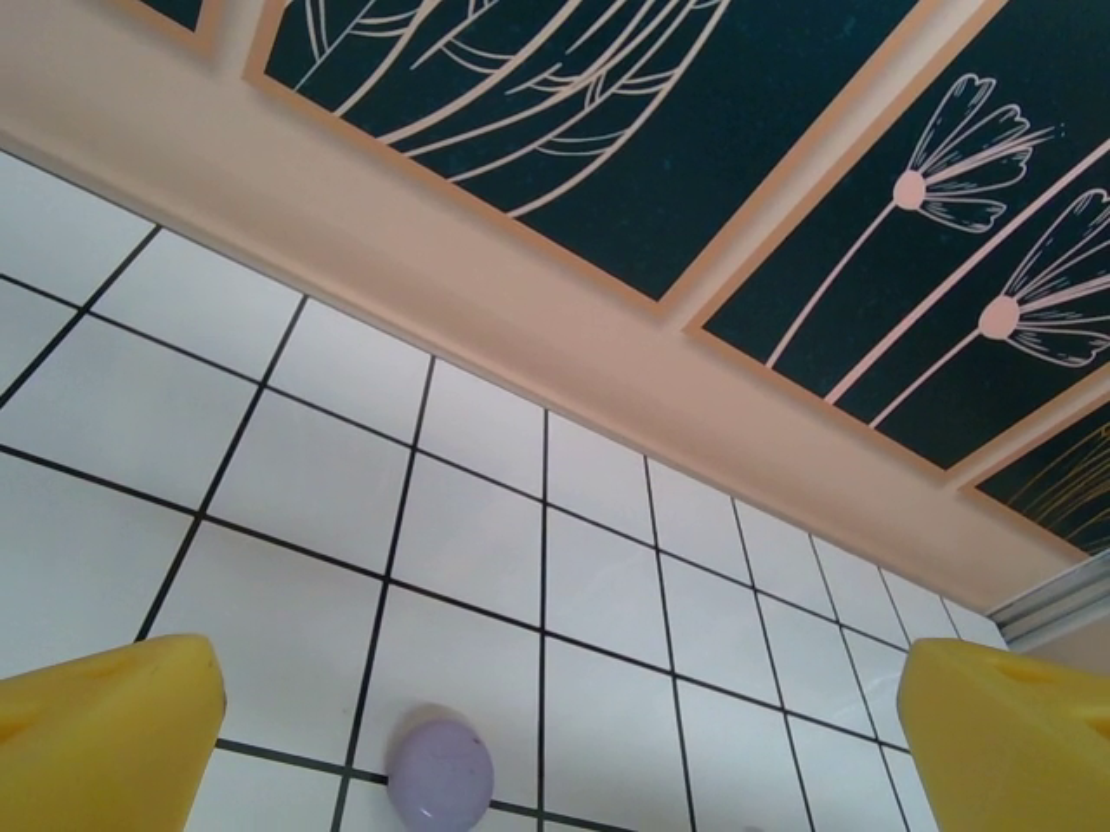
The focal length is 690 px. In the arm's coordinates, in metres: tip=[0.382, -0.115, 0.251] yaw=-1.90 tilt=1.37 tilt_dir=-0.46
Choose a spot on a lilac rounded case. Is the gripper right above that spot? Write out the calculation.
Lilac rounded case: pixel (437, 773)
Going straight down, the gripper lands: below the image
Error right in the image ≈ 0.081 m
Error up in the image ≈ 0.078 m
Image right, in the arm's axes = (cos(yaw), sin(yaw)) = (cos(-1.90), sin(-1.90)) = (-0.323, -0.946)
Image up, in the arm's axes = (-sin(yaw), cos(yaw)) = (0.946, -0.323)
Move = error right · image right + error up · image up = 0.081 · (-0.323, -0.946) + 0.078 · (0.946, -0.323) = (0.048, -0.102) m
Target = tip + move = (0.382, -0.115) + (0.048, -0.102) = (0.430, -0.217) m
Length of the move = √(0.048² + (-0.102)²) = 0.113 m
Lined up (within 0.02 m)? 0.113 ≥ 0.02, so no
